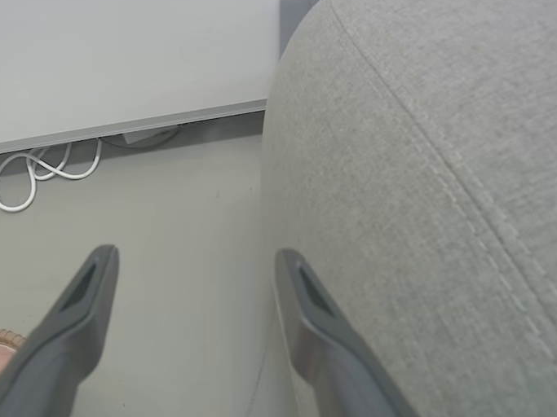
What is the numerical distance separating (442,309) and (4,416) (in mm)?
117

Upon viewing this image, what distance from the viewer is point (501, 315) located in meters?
0.115

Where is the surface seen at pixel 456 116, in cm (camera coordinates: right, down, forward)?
(6.2, -3.3, 15.9)

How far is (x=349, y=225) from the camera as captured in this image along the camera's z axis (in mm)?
177

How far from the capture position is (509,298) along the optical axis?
0.379ft

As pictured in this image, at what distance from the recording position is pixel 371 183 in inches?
6.73

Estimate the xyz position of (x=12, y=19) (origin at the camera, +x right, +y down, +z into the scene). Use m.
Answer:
(-0.345, -0.251, 0.477)

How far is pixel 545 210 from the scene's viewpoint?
0.123m

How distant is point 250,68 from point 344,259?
19.96 inches

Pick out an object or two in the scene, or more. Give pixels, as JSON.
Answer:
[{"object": "white cable", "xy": [39, 172]}]

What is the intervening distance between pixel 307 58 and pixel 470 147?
0.138 m

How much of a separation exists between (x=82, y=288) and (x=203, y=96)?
0.586 meters

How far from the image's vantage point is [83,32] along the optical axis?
20.28 inches

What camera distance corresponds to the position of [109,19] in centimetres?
51.4

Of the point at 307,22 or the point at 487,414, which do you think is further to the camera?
the point at 307,22

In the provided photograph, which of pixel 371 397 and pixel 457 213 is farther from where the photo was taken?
pixel 457 213

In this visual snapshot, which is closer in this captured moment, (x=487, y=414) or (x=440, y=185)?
(x=487, y=414)

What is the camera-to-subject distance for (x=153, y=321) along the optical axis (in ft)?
1.514
